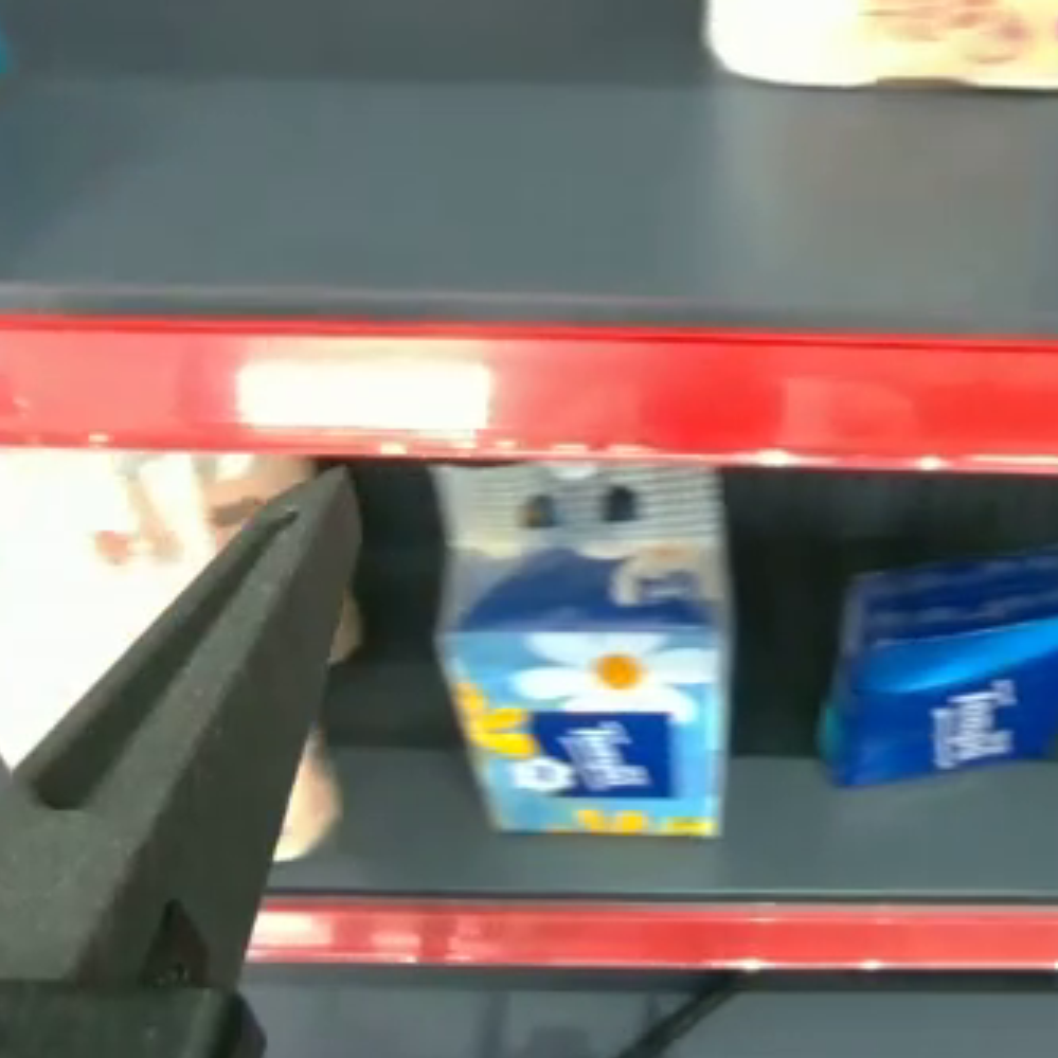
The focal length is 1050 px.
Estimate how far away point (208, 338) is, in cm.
28.9
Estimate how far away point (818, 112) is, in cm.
36.9
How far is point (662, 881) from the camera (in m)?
0.593
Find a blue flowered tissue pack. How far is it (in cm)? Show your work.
Location: (586, 605)
Edge pixels: (443, 649), (729, 649)
Apparent size = 729 - 443 = 286 px
True size ~ 13.2 cm
Depth = focal length * true size / apparent size = 1050 * 13.2 / 286 = 48.5 cm
